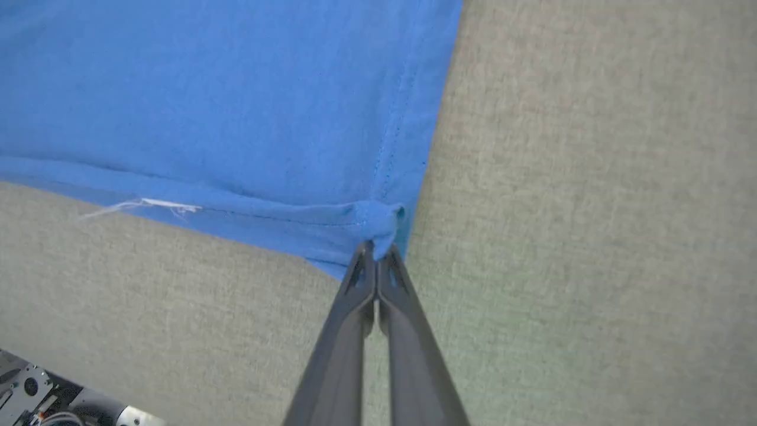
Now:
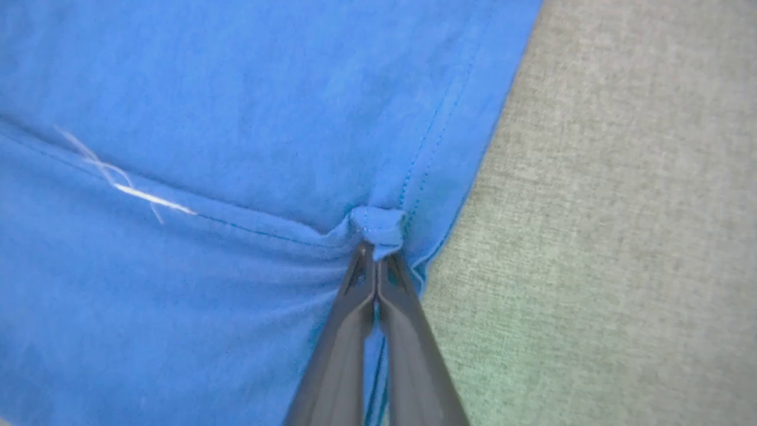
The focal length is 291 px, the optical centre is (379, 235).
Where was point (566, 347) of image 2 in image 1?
[605, 167]
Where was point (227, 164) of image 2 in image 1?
[310, 31]
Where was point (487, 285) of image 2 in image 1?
[533, 116]
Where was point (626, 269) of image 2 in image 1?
[649, 100]
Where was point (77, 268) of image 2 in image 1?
[174, 123]
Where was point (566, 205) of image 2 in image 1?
[594, 49]
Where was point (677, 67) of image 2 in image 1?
out of view
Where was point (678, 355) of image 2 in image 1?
[704, 175]
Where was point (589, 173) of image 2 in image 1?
[609, 25]
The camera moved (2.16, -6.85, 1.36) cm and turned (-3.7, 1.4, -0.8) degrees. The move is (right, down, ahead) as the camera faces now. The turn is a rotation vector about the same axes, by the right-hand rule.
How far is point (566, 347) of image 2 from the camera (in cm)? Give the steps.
Same point in image 1: (605, 167)
Lens distortion: small
Without the rotation = (605, 167) rotated by (3.7, -1.4, 0.8) degrees = (599, 151)
Parallax in y = 151 - 347 = -196 px
Pixels from centre = 151 - 235 = -84 px
Depth = (focal length * move down - pixels from centre * move ahead) / parallax = (291 * (-6.85) - (-84) * 1.36) / (-196) = (-1993.35 - (-114.24)) / (-196) = -1879.11 / (-196) = 9.6 cm
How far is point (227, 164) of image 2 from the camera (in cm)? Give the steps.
Same point in image 1: (310, 31)
Lens distortion: small
Without the rotation = (310, 31) rotated by (3.7, -1.4, 0.8) degrees = (302, -1)
Parallax in y = -1 - 164 = -165 px
Pixels from centre = -1 - 235 = -236 px
Depth = (focal length * move down - pixels from centre * move ahead) / parallax = (291 * (-6.85) - (-236) * 1.36) / (-165) = (-1993.35 - (-320.96)) / (-165) = -1672.39 / (-165) = 10.1 cm
